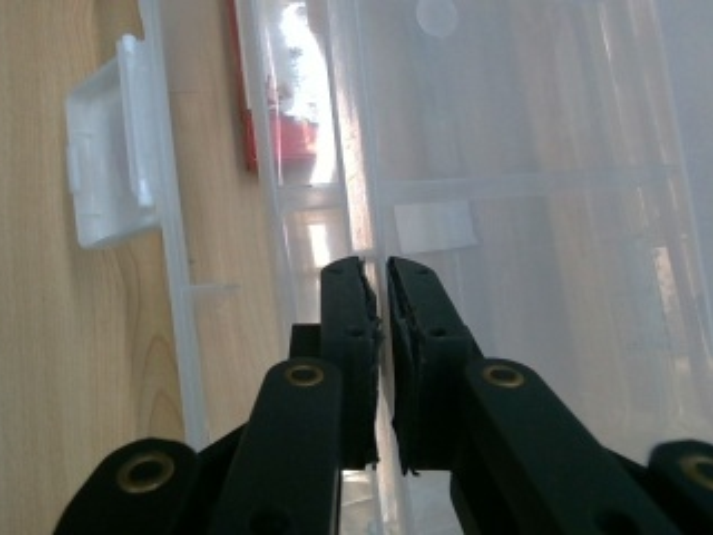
How far off is the spot at (460, 103) from whoever took this picture, in metres? Roughly is fine. Number only. 0.22
Camera distance of the spot at (50, 373), in metres? Roughly is fine. Number only. 0.23
I need to know if the spot at (132, 322) is closer than 0.099 m to the camera. no
what is distance of the spot at (658, 132) to the camera
(Unit: metres) Roughly is fine. Number only. 0.24
